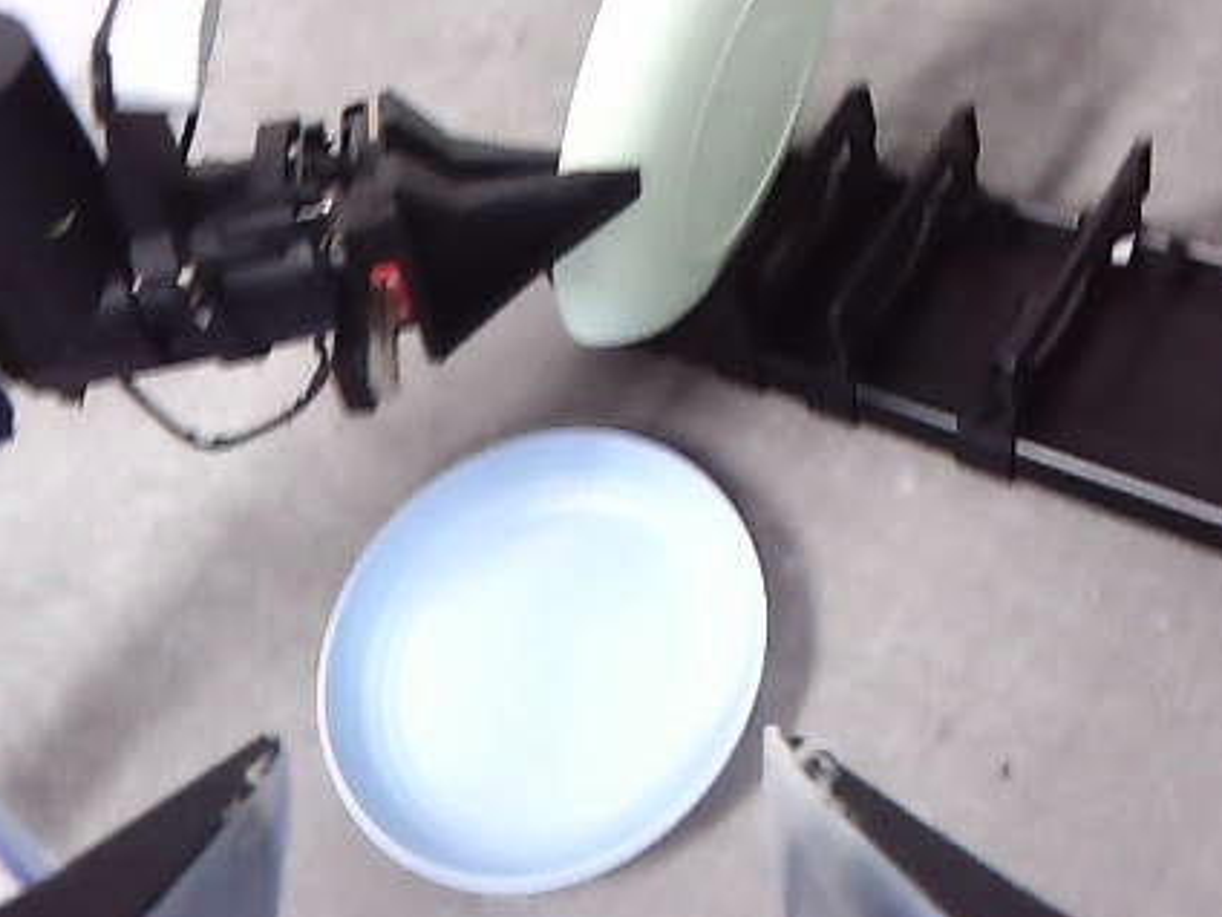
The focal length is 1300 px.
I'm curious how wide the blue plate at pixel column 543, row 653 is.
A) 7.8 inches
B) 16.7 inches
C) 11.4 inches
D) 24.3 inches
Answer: A
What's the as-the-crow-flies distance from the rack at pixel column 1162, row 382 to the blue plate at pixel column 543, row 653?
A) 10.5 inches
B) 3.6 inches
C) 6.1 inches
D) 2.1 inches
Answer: A
